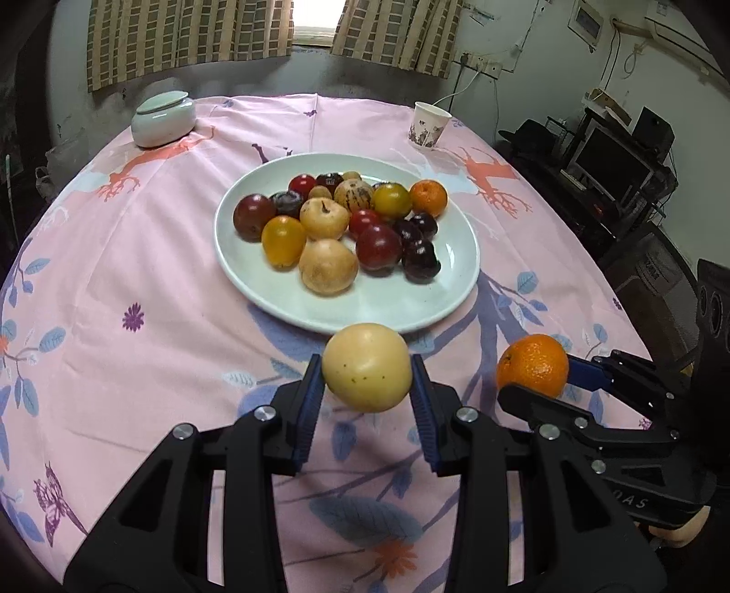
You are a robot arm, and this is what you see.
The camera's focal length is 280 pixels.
the paper cup distance from viewpoint	17.0in
depth order the pink floral cloth vs the lidded white bowl - farther	the lidded white bowl
the pale yellow pear grasp width	1.4in
closer: the white plate or the pale yellow pear	the pale yellow pear
